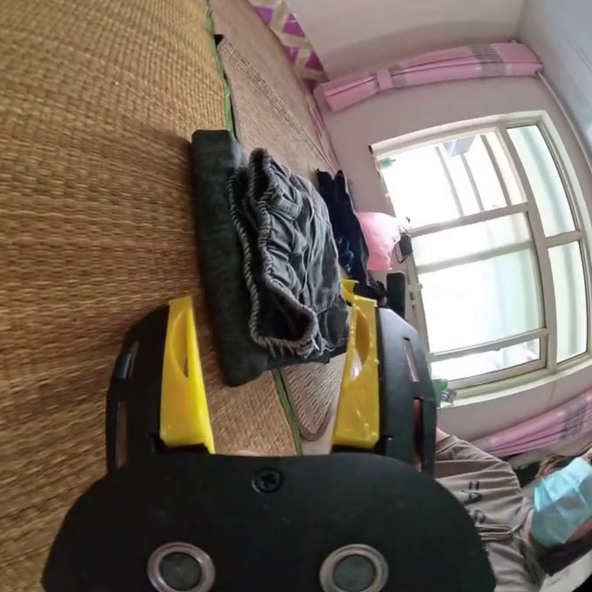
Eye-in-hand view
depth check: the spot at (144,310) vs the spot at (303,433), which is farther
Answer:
The spot at (303,433).
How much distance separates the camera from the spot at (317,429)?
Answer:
Approximately 395 millimeters.
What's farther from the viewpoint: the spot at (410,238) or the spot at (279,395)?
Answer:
The spot at (410,238).
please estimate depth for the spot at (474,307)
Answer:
Approximately 1965 millimeters.
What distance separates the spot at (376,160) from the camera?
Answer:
Approximately 1978 millimeters.
